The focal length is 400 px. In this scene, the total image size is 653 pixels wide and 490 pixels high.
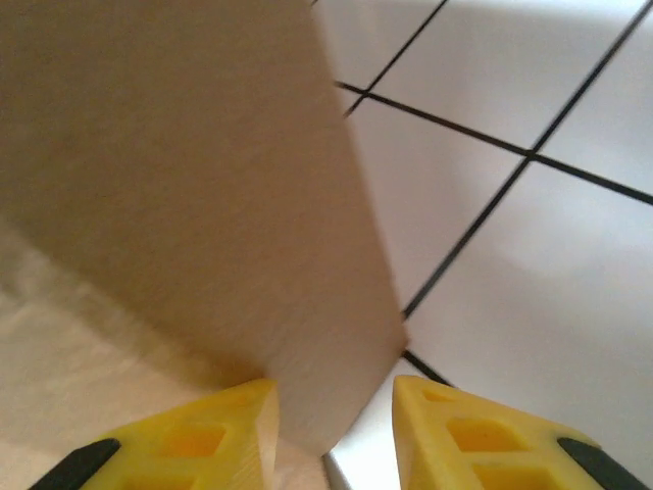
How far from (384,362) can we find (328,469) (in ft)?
0.149

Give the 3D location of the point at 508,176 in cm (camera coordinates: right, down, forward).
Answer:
(7.9, -3.1, 17.3)

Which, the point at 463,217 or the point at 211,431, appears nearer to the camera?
the point at 211,431

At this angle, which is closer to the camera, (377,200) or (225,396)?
(225,396)

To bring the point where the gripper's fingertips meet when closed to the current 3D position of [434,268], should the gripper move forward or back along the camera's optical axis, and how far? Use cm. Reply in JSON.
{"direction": "forward", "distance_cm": 7.5}

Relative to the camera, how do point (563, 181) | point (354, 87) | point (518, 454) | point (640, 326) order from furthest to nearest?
point (354, 87) → point (563, 181) → point (640, 326) → point (518, 454)

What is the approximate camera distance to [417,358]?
155mm

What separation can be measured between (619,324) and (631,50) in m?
0.124

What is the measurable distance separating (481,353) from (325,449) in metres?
0.067

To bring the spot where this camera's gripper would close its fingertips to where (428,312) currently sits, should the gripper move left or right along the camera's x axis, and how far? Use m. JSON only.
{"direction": "right", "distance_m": 0.039}

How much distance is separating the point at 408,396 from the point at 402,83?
0.619 ft

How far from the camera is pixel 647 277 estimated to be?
0.136m

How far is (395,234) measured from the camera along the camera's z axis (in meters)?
0.183

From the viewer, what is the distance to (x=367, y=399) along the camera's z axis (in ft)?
0.504

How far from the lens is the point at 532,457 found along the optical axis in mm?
58

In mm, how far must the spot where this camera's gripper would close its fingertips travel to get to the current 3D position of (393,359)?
66

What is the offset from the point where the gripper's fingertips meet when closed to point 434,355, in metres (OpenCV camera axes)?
(0.039, 0.006, 0.060)

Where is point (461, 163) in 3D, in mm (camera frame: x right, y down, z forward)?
(62, -39, 184)

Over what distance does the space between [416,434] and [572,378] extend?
0.093 m

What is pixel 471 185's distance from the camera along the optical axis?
0.583ft

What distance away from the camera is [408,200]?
188mm

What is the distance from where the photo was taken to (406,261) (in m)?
0.175

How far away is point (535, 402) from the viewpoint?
0.134 m

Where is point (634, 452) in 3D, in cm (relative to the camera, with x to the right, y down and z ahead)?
(9.1, 6.0, 11.9)

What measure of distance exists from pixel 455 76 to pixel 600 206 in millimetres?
100

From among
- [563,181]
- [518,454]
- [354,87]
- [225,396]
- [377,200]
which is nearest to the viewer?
[518,454]
